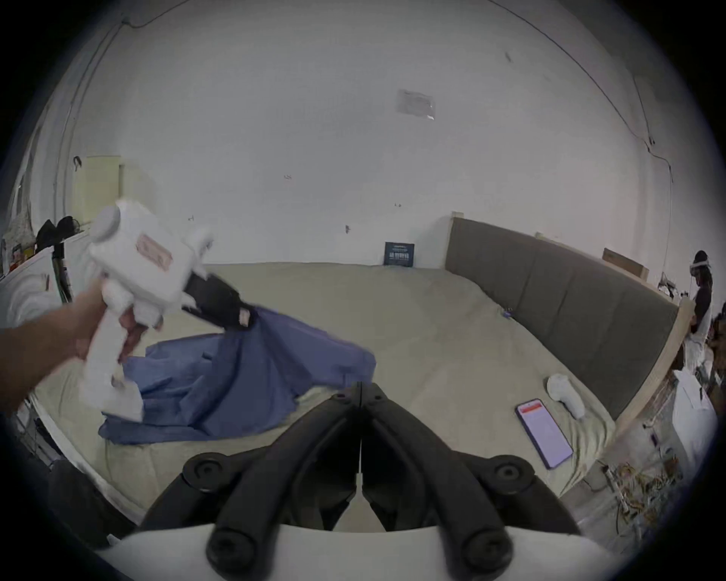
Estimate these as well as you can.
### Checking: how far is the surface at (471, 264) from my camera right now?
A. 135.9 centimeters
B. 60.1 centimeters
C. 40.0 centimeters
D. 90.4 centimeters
D

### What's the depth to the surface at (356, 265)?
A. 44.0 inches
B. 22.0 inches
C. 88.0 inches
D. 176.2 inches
A

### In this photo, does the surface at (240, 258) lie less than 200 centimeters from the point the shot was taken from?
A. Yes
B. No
A

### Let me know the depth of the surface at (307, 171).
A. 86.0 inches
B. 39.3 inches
B

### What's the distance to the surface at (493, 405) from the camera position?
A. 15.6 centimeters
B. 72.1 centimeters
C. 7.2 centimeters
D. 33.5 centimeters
D

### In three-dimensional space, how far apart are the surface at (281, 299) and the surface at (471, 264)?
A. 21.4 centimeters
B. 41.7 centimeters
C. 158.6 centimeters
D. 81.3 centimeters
D

